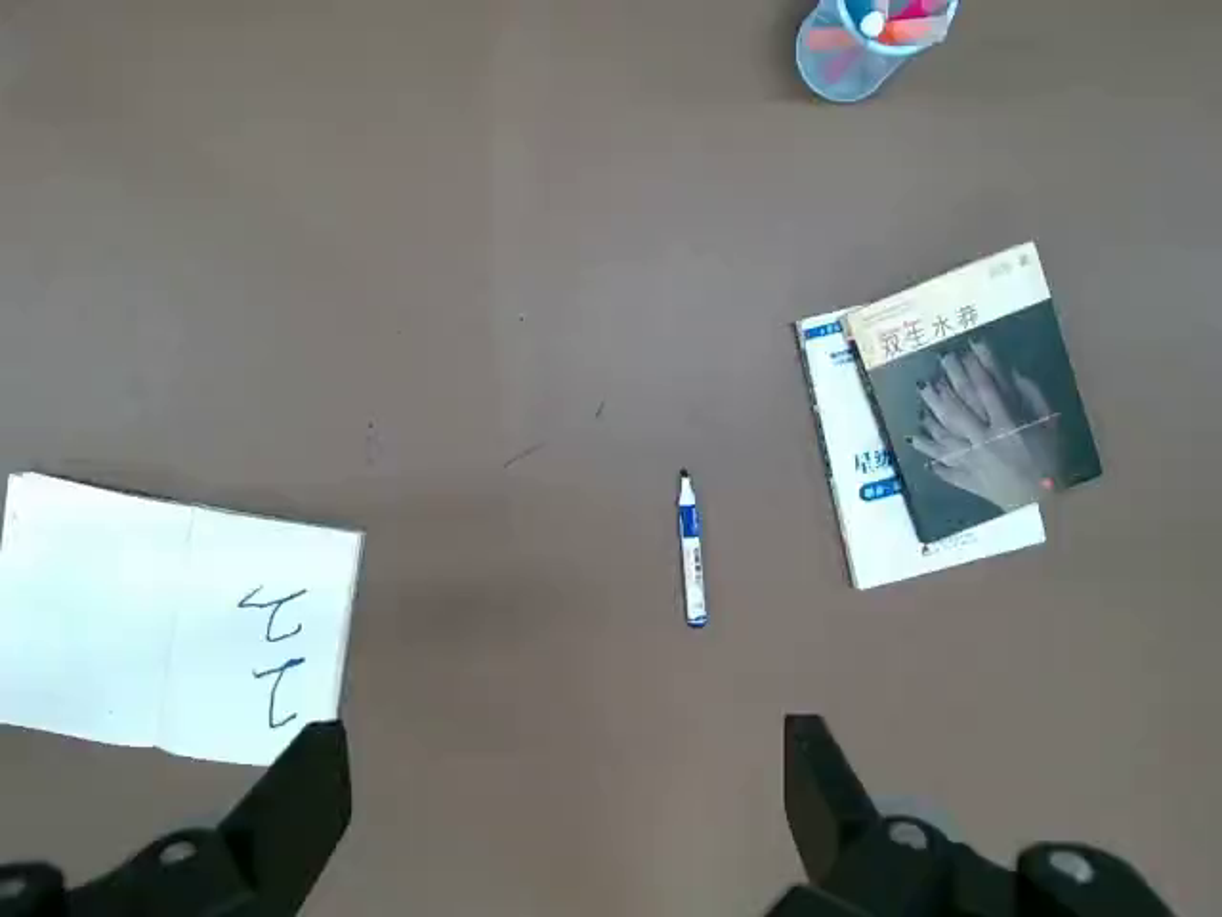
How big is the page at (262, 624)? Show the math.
Physical size ≈ 20.8 cm
Edges: (242, 761), (278, 521)
Size in pixels = sqrt((278 - 242)^2 + (761 - 521)^2) = 243 px
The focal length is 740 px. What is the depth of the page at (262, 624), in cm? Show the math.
Distance = focal length * physical size / size in pixels = 740 * 20.8 / 243 = 63.3 cm
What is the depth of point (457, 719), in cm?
64.2
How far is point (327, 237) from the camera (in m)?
0.60
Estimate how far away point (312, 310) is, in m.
0.61
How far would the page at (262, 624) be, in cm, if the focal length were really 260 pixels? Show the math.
Distance = focal length * physical size / size in pixels = 260 * 20.8 / 243 = 22.3 cm
